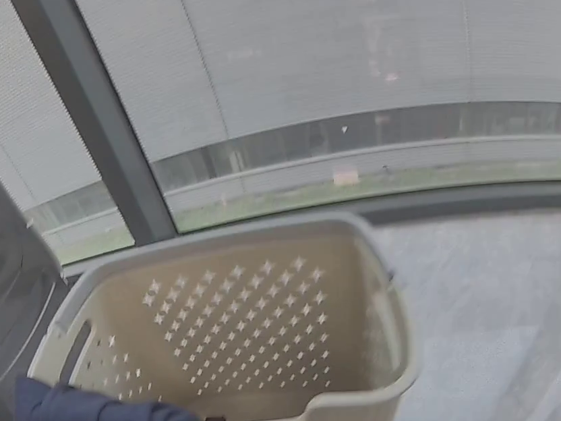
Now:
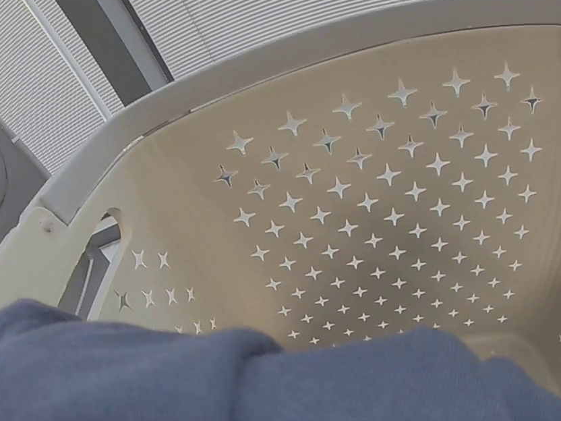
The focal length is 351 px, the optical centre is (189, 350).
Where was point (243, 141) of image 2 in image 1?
[156, 285]
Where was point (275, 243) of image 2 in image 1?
[176, 333]
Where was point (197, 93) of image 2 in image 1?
[132, 263]
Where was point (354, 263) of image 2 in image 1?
[222, 346]
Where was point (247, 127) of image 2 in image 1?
[158, 279]
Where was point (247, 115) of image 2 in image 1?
[158, 274]
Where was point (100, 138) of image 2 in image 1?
[84, 282]
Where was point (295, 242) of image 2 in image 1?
[187, 333]
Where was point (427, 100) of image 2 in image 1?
[251, 273]
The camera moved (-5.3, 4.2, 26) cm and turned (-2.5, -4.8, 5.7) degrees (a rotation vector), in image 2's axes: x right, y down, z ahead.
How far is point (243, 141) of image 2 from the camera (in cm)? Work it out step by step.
Same point in image 1: (156, 285)
Lens distortion: too large to triangulate
Depth ≈ 23.1 cm
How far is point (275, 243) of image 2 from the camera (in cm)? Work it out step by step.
Same point in image 1: (176, 333)
Lens distortion: small
Corrected for the turn = (176, 333) rotated by (2.5, 4.8, -5.7) degrees = (203, 318)
Shift in y = 318 - 243 = 75 px
Pixels from centre = 318 - 350 = -32 px
Depth = (focal length × move down - pixels from centre × move ahead) / shift = (351 × 4.2 - (-32) × 26) / 75 = (1474.2 - (-832)) / 75 = 2306.2 / 75 = 30.7 cm
